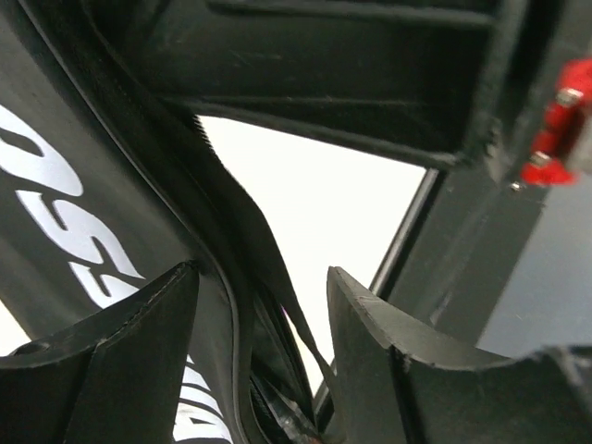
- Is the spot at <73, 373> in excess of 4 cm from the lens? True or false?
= True.
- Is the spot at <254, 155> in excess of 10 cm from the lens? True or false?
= True.
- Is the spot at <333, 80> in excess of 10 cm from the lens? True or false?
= False.
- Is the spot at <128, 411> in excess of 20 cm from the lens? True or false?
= False.
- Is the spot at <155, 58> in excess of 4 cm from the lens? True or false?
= True.
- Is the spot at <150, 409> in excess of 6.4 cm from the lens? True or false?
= True.
